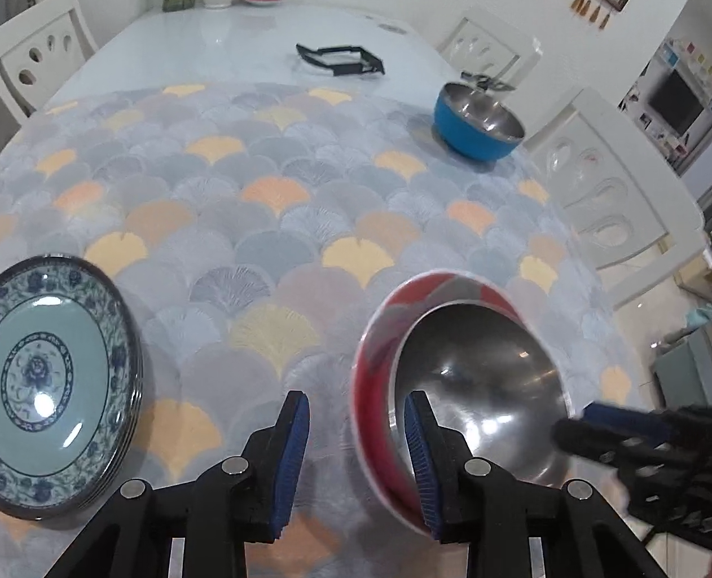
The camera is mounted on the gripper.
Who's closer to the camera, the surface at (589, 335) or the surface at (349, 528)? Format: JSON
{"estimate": "surface at (349, 528)"}

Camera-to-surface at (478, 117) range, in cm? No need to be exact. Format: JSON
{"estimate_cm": 39}

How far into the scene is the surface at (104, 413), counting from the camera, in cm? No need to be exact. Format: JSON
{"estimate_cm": 15}

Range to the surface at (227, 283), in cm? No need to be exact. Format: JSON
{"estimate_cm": 23}

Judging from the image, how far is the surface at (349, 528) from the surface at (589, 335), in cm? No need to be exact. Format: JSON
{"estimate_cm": 29}

